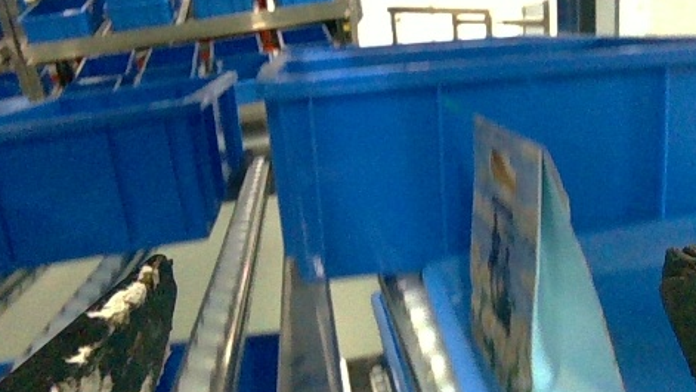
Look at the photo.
how far should the hand go to the side and up or down to be in front of the flower gift bag seen at (540, 326)
A: 7.5 cm to the right / 16.0 cm down
B: 7.5 cm to the left / 16.0 cm up
C: 7.5 cm to the right / 16.0 cm up
D: 7.5 cm to the left / 16.0 cm down
A
Would moving the gripper 30 cm in its pointing direction leave it still before the flower gift bag seen at (540, 326)?
A: Yes
B: No
B
